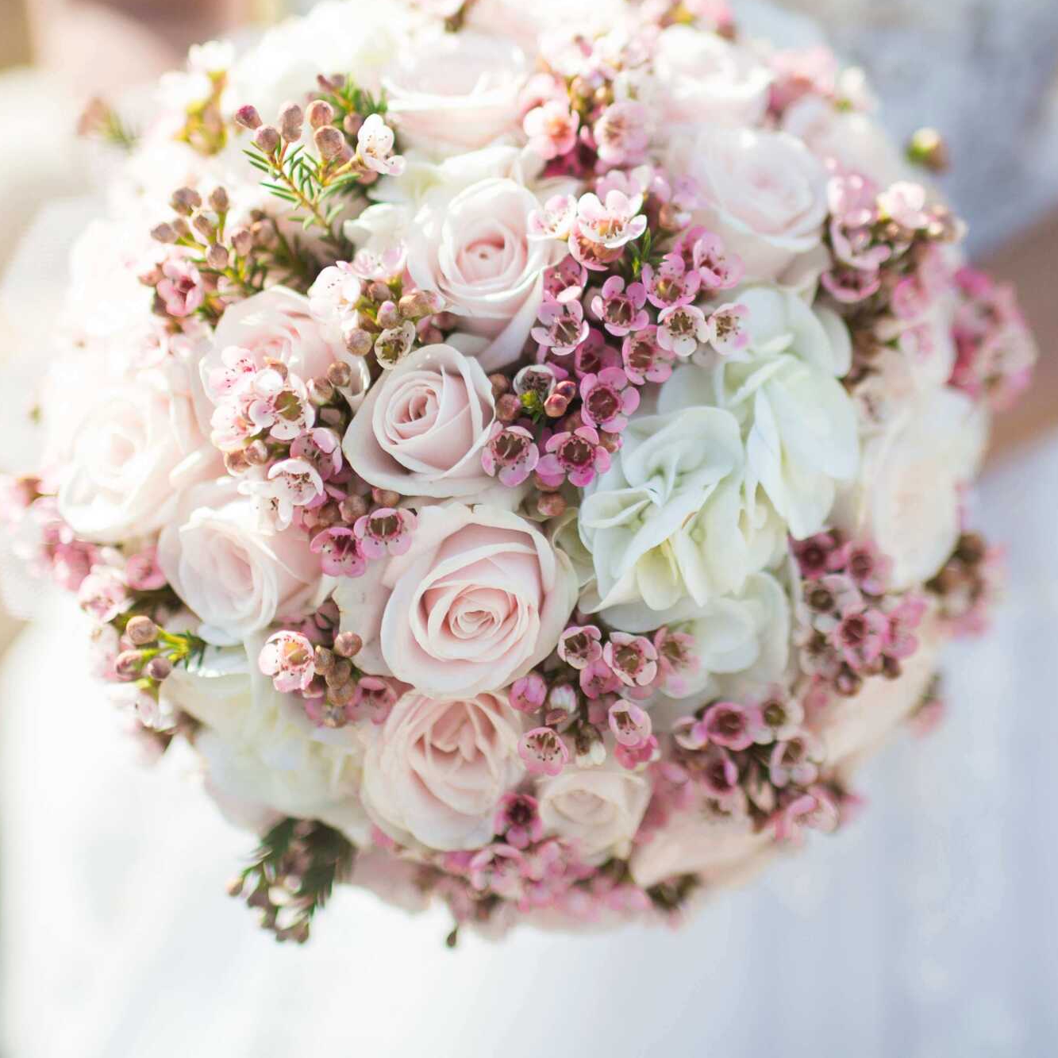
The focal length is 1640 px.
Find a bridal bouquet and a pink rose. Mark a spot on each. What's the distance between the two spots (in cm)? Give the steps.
Bridal bouquet: at (517, 437), depth ≈ 37.2 cm
Pink rose: at (463, 602), depth ≈ 37.4 cm
Difference in the image plane ≈ 4.0 cm
Depth difference = 37.4 - 37.2 = 0.2 cm
Straight-line distance = √(difference in the image plane² + depth difference²) = √(4.0² + 0.2²) = 4.0 cm
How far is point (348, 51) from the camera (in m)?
0.424
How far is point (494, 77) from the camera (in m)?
0.414
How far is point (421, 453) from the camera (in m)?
0.372
